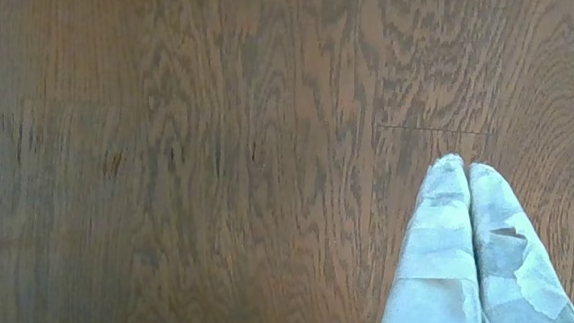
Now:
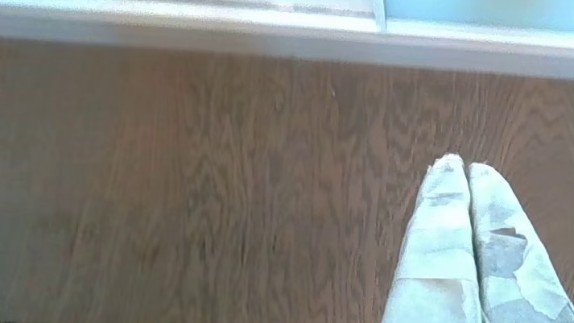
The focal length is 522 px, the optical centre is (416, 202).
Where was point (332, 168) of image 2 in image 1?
[317, 59]
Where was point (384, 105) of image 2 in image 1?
out of view
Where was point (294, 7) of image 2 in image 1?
out of view
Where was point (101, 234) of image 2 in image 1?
[50, 141]
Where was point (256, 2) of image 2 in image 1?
out of view
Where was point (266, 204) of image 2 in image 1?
[241, 104]
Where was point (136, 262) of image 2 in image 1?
[96, 173]
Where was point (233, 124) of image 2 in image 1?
[193, 2]
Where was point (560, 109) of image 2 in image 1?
out of view
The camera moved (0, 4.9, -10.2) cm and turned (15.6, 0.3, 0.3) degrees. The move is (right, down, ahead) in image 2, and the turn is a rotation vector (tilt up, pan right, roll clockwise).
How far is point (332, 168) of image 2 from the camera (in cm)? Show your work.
In image 1: (317, 59)
Lens distortion: small
Without the rotation = (317, 59) rotated by (-15.6, -0.3, -0.3) degrees = (317, 205)
Disparity in y = 205 − 168 = 37 px
Pixels from centre = 205 − 202 = 3 px
Depth = (focal length × move down − pixels from centre × move ahead) ÷ disparity = (522 × 4.9 − 3 × (-10.2)) ÷ 37 = (2557.8 − (-30.6)) ÷ 37 = 2588.4 ÷ 37 = 70.0 cm
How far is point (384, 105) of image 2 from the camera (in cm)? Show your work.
In image 1: out of view, so can't triangulate
Depth ≈ 71.1 cm
